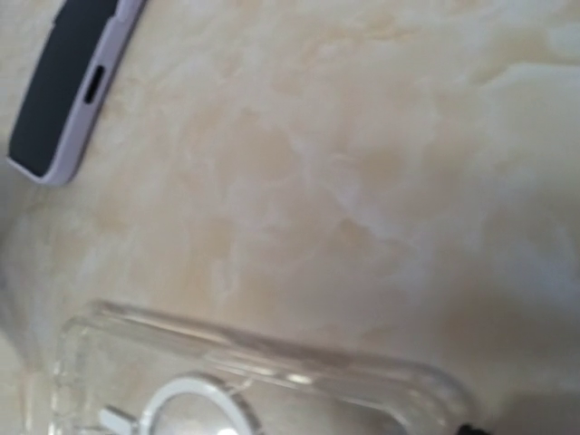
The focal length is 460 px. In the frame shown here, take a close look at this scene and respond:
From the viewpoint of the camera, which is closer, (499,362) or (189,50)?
(499,362)

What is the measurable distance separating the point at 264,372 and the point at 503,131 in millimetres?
93

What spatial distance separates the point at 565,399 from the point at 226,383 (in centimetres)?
9.5

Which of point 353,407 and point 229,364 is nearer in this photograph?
point 353,407

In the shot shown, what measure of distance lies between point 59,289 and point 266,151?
126 mm

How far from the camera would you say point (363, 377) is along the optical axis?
0.115m

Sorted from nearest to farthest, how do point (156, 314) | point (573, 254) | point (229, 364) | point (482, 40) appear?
point (573, 254) → point (482, 40) → point (229, 364) → point (156, 314)

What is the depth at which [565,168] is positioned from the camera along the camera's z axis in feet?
0.317

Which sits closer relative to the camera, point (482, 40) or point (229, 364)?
point (482, 40)

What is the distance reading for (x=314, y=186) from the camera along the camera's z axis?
0.134m

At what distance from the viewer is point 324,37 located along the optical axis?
143 millimetres

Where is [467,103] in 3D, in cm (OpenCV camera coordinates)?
(4.7, -3.0, 11.3)

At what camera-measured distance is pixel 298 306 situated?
0.424ft

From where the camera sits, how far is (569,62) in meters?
0.100

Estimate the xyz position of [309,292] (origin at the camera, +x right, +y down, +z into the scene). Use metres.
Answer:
(0.007, 0.021, 0.128)

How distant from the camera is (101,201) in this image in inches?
7.64

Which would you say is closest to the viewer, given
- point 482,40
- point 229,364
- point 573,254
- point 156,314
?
point 573,254

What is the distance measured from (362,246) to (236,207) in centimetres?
4.7

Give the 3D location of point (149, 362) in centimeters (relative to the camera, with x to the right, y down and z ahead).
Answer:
(-4.9, 5.2, 15.8)

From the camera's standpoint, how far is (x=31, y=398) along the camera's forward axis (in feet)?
0.661

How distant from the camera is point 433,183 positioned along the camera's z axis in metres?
0.114

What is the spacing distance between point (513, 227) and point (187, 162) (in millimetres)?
113

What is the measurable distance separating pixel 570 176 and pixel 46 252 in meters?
0.220
